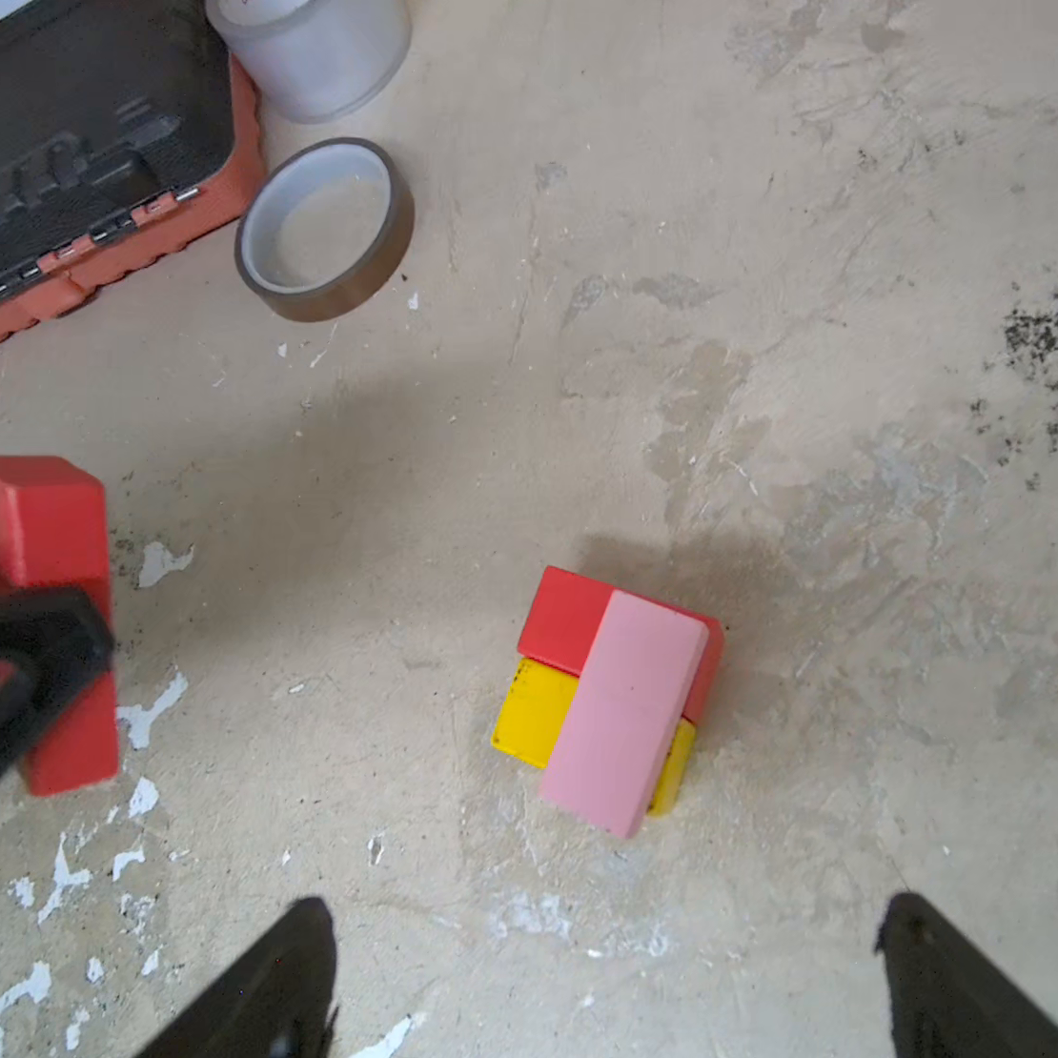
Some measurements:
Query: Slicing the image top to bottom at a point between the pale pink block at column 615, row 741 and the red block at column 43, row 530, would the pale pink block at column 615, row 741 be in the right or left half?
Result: Right.
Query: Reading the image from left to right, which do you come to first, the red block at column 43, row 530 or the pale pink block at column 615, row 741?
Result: The red block.
